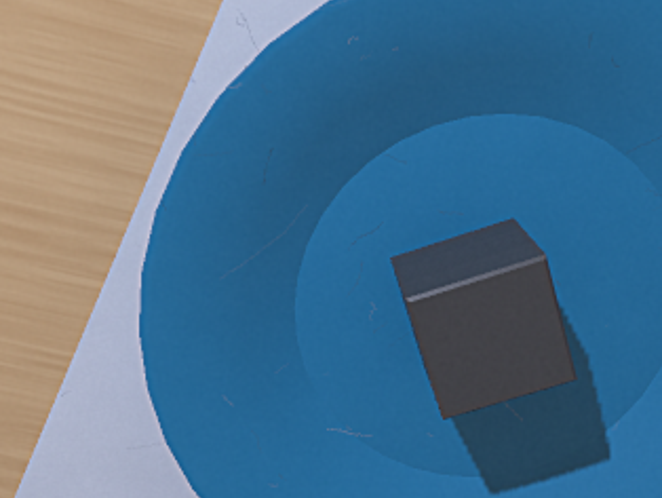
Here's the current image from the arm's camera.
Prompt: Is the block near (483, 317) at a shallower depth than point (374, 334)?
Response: yes

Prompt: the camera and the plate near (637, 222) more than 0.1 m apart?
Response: yes

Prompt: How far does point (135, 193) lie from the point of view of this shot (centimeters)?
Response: about 24.7 cm

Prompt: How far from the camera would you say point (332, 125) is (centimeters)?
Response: about 23.4 cm

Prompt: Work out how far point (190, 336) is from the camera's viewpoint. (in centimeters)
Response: about 24.1 cm

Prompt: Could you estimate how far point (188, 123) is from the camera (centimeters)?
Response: about 24.2 cm

